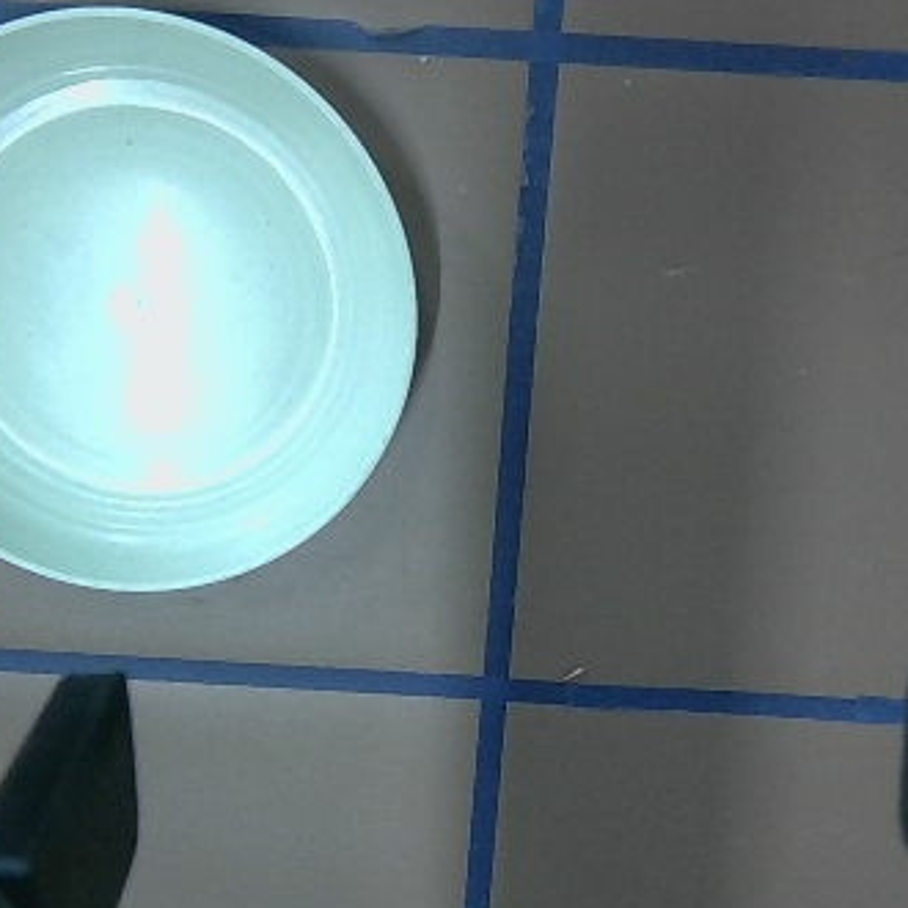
- Suppose you drive the end effector forward by 15 in. Would you still come up short of the plate seen at (122, 276)? (Y/N)
- N
- Should the hand be moved left or right to match up with the plate seen at (122, 276)? Reply in plain English.
- I'm going with left.
- How big a vertical shift, in the end effector's frame, aims the gripper at the plate seen at (122, 276)? (in inches) Reply in plain English.
- I'd say 0.6 in up.
